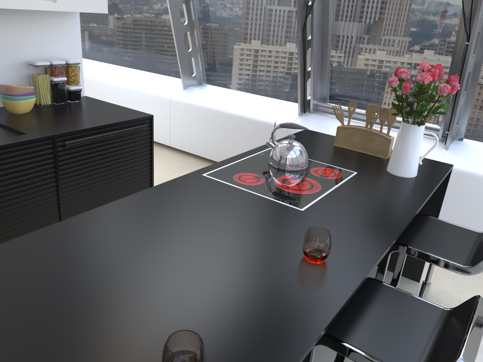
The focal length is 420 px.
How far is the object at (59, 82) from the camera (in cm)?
314.4
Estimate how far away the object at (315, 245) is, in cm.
142.3
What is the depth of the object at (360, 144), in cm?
263.8
